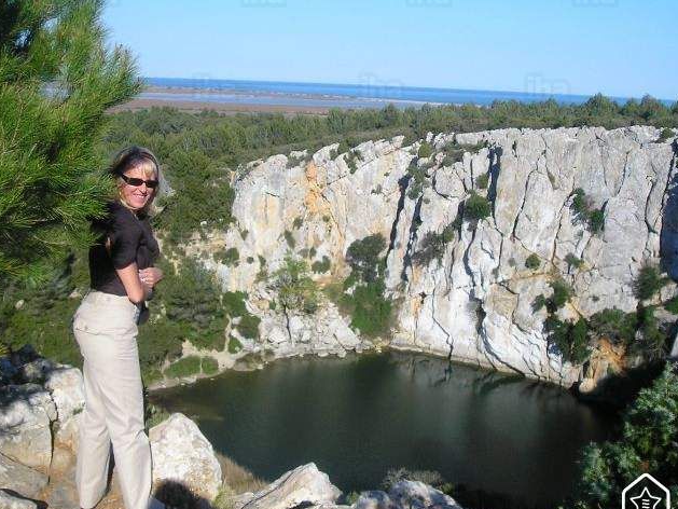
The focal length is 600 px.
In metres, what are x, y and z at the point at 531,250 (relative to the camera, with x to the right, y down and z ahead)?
(10.10, -0.21, 31.39)

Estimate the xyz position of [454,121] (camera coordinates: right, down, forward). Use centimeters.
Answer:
(758, -877, 3919)

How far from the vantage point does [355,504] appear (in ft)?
17.5

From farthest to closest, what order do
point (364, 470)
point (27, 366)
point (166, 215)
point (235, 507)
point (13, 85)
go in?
point (166, 215) → point (364, 470) → point (27, 366) → point (235, 507) → point (13, 85)

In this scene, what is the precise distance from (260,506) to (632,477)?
13.1 ft

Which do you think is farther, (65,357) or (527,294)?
(527,294)

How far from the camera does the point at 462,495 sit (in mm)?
17920

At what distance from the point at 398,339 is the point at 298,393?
8.75 metres

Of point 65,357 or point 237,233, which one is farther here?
point 237,233

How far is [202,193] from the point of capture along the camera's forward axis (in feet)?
113

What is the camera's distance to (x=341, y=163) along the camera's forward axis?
117 feet

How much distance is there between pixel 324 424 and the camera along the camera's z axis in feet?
76.1

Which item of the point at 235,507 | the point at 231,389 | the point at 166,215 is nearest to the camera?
the point at 235,507

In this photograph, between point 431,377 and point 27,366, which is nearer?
point 27,366

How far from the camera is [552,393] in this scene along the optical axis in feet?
93.4

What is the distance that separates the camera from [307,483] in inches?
226

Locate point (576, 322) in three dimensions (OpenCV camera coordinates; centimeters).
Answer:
(1147, 330, 2913)

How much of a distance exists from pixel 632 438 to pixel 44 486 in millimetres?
6879

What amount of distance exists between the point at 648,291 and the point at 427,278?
11.2m

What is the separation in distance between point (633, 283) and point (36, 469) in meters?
29.5

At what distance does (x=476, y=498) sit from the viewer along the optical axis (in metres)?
17.7

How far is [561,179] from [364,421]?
16954 millimetres

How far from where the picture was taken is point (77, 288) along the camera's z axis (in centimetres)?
2338
